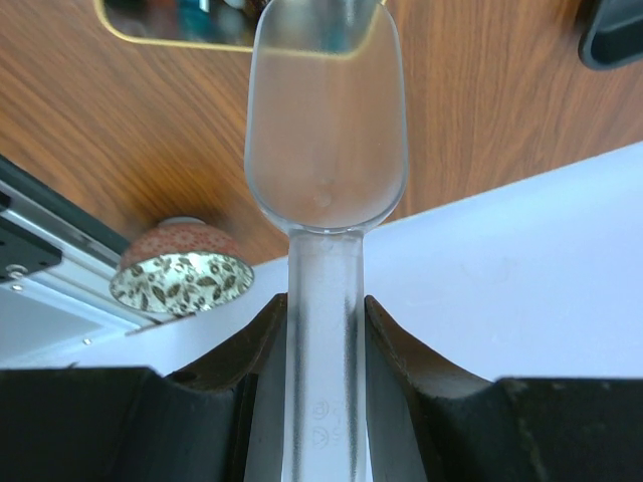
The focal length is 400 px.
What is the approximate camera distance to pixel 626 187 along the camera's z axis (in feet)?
1.596

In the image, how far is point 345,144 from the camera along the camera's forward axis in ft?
0.409

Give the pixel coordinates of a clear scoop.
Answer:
(327, 131)

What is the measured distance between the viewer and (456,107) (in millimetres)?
315

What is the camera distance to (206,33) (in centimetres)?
18.8

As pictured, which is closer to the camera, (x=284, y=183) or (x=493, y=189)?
(x=284, y=183)

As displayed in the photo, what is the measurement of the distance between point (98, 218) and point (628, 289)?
21.25 inches

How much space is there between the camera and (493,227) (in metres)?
0.494

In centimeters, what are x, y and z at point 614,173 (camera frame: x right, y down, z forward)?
(36.1, -9.4, 49.5)

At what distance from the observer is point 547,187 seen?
49.7 cm

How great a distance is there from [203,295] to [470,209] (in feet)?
1.098

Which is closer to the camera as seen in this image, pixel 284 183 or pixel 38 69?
pixel 284 183

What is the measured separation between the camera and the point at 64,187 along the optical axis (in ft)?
0.934

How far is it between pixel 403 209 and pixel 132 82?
29.0 cm

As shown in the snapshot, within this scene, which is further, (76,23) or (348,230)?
(76,23)

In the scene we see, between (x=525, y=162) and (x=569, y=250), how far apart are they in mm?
133

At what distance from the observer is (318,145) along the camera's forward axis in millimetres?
124

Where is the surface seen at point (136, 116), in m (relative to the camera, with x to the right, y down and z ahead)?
(-0.123, -0.083, 0.249)
